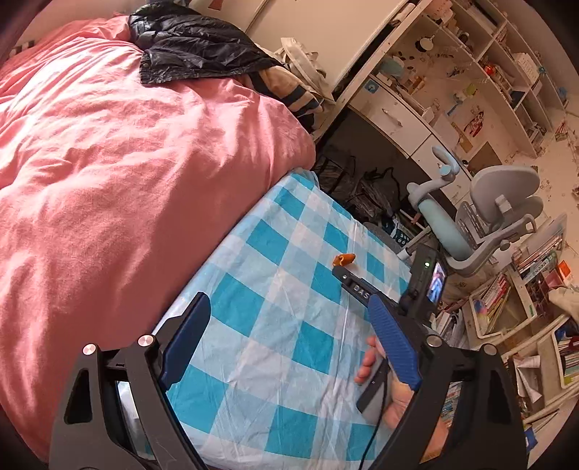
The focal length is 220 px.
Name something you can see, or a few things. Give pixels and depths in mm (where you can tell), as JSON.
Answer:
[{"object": "cloth", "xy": [275, 325], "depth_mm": 237}, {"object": "pink quilt", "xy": [108, 174], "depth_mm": 165}, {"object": "black jacket", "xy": [195, 43]}]

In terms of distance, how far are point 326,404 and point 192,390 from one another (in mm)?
151

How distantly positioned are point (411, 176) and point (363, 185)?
1.500 feet

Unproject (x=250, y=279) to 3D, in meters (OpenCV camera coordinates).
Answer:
(-0.044, 0.053, 0.257)

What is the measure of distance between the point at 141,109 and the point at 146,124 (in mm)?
42

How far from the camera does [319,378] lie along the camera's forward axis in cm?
21.9

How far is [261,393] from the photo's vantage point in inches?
6.94

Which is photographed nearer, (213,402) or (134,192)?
(213,402)

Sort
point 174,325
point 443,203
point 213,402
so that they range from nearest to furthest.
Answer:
point 174,325 → point 213,402 → point 443,203

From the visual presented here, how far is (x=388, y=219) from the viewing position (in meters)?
1.475

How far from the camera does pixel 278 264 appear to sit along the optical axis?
29.6 centimetres

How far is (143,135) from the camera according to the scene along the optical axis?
0.222m

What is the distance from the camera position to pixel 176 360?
68mm

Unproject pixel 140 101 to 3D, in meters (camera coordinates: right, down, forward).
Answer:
(-0.232, -0.211, 0.248)

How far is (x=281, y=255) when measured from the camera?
0.310m

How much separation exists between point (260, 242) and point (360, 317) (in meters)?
0.192

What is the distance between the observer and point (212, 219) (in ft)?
0.882

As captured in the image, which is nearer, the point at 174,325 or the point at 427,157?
the point at 174,325
